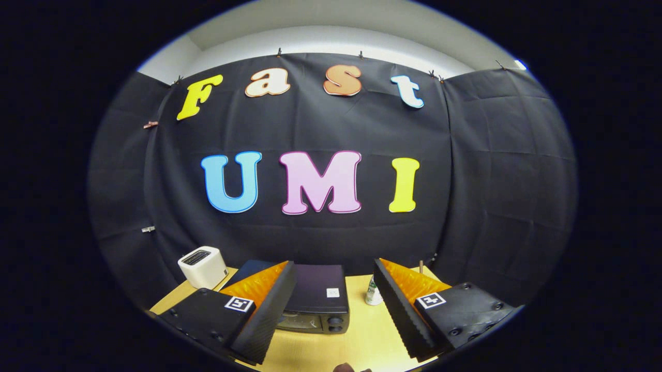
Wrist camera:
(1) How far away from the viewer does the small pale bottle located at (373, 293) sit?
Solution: about 45.7 cm
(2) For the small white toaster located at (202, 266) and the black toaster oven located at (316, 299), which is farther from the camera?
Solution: the small white toaster
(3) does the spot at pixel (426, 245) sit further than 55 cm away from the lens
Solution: yes
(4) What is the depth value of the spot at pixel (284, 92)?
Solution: about 71.9 cm
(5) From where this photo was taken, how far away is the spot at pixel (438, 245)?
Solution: about 95.8 cm
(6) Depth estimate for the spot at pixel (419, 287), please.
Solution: about 8.3 cm
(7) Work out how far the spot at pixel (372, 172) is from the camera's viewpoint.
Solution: about 82.5 cm
